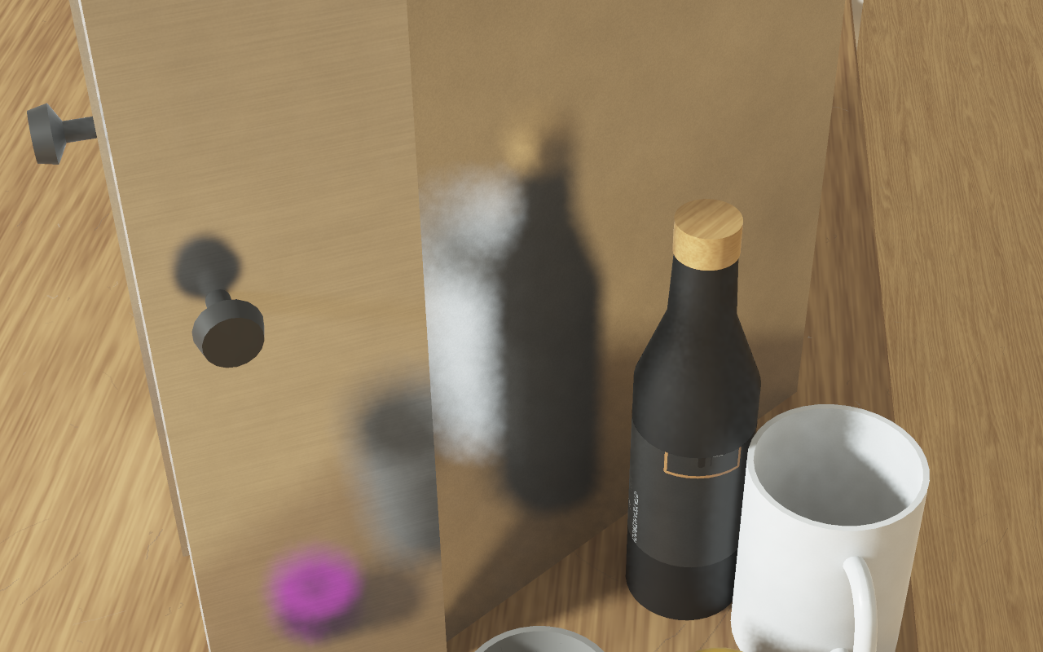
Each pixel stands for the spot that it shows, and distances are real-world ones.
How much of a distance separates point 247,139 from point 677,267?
21.6 centimetres

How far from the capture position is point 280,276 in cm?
66.4

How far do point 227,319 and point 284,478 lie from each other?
120 millimetres

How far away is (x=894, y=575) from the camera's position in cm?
78.5

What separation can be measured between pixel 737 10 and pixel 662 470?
217 mm

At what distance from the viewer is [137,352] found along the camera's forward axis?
3.377ft

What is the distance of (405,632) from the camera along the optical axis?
82.0 cm

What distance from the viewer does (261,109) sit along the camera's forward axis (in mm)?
615

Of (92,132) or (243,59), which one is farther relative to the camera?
(92,132)

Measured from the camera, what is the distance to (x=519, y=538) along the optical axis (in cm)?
85.5

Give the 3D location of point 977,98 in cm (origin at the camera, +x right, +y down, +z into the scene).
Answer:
(64.5, -32.2, 239.0)

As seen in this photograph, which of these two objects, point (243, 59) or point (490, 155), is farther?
point (490, 155)

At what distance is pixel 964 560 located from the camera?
171.7cm

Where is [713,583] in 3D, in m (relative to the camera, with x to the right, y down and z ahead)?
(0.096, 0.129, 0.848)

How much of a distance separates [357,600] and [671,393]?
17.7 cm

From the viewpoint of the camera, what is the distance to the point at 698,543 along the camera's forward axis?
32.49 inches

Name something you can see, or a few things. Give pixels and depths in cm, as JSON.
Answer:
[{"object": "bottle", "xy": [693, 426], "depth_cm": 77.6}]

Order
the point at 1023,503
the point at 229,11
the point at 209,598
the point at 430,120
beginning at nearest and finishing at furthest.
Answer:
the point at 229,11
the point at 430,120
the point at 209,598
the point at 1023,503
